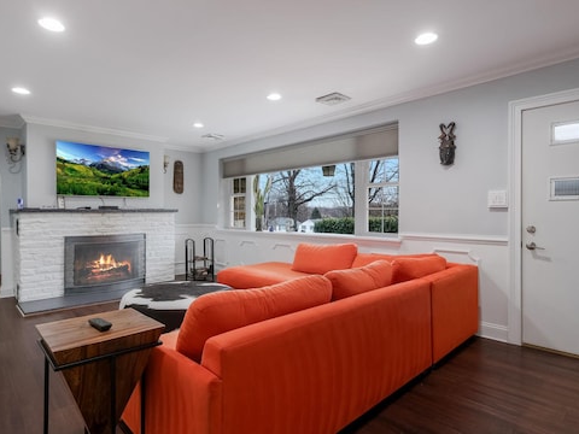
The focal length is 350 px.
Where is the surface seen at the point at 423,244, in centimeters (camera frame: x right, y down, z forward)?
(140, 28, 378)

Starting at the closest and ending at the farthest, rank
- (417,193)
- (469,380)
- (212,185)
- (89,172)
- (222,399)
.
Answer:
(222,399), (469,380), (417,193), (89,172), (212,185)

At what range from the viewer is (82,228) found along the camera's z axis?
468 cm

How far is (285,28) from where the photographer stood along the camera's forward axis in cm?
241

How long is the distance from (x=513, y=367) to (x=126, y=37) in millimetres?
3792

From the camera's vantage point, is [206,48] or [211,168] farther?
[211,168]

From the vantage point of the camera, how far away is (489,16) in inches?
93.6

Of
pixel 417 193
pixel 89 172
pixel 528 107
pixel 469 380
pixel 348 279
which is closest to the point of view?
pixel 348 279

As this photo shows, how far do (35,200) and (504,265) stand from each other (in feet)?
18.1

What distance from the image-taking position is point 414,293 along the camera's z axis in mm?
2361

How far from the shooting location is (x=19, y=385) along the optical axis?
2.28m

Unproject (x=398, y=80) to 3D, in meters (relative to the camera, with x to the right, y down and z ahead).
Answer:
(1.04, -1.31, 3.43)

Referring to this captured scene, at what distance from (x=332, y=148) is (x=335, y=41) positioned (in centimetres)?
212

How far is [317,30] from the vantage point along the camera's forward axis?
8.07 feet

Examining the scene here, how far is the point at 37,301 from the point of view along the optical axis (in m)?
4.22

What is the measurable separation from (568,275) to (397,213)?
165cm

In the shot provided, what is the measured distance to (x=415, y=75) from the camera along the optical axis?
3319 millimetres

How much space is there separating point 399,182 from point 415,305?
75.8 inches

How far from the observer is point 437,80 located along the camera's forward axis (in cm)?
345

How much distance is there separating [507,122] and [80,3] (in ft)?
11.4

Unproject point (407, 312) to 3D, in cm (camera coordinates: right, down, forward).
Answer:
(74, 61, 226)

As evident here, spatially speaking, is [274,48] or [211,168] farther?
[211,168]

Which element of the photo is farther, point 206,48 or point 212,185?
point 212,185
